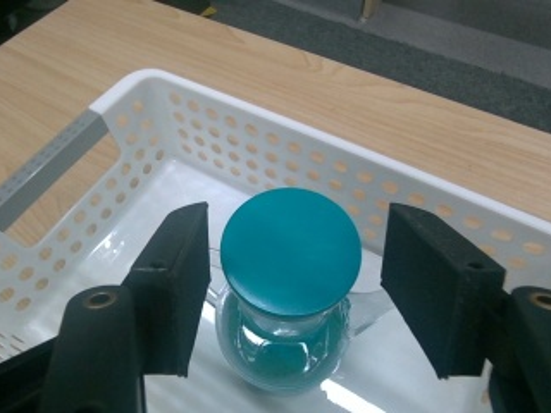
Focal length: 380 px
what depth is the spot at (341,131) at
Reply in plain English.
About 0.300 meters.
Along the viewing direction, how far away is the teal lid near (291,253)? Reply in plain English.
Somewhere near 0.089 meters.
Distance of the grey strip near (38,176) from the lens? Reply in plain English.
It's roughly 0.190 meters from the lens.
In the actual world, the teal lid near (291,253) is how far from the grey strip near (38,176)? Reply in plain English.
Approximately 0.164 meters.
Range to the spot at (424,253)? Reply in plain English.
0.082 meters or so.
